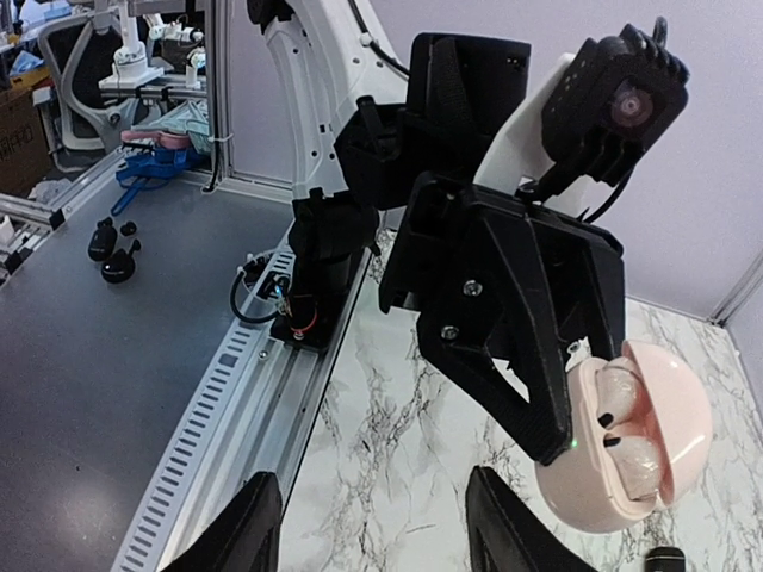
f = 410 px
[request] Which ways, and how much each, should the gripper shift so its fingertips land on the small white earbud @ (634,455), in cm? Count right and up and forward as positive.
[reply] (6, 2, -1)
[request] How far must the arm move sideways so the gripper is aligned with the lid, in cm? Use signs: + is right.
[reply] 8
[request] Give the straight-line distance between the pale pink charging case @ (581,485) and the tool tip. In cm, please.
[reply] 5
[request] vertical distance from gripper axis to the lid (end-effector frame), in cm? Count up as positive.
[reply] 3
